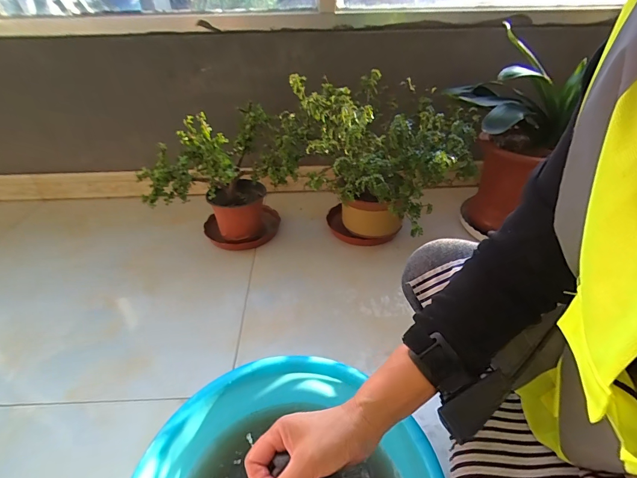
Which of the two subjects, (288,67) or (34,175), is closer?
(288,67)

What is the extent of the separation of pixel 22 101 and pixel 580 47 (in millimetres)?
1784

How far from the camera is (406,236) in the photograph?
1013 millimetres

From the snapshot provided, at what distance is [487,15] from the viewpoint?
1.062m

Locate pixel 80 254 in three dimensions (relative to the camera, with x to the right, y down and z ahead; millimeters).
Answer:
(-671, 43, 975)

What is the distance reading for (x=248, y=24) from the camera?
39.54 inches

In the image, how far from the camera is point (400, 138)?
67.7cm

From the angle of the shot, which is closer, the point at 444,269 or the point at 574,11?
the point at 444,269

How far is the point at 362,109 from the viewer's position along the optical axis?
27.02 inches

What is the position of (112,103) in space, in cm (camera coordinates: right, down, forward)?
(-67.2, -44.2, 113.0)

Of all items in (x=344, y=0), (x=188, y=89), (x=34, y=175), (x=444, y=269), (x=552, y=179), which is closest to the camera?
(x=552, y=179)

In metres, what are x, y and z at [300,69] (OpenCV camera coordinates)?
(-0.055, -0.512, 1.044)

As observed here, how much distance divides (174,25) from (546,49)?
1154 millimetres

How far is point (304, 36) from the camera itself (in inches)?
40.49

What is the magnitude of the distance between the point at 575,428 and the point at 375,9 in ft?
3.832

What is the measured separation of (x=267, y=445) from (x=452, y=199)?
0.989m

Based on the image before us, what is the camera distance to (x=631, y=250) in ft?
0.596

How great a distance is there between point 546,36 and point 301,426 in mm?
1312

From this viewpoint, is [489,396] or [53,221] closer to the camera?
[489,396]

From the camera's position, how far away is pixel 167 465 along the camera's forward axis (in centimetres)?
45.4

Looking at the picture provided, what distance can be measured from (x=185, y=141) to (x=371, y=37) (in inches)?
25.43

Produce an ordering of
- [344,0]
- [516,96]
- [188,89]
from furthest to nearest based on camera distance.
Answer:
1. [188,89]
2. [344,0]
3. [516,96]

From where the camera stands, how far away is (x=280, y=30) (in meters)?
1.013
